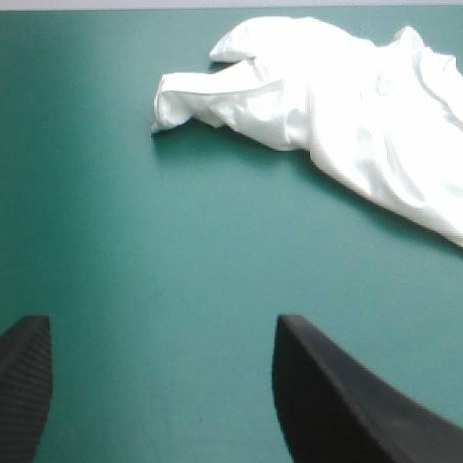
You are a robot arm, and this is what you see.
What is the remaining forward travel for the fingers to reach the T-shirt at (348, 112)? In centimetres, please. About 37.9 centimetres.
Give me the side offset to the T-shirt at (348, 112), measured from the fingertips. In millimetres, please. It's 179 millimetres right.
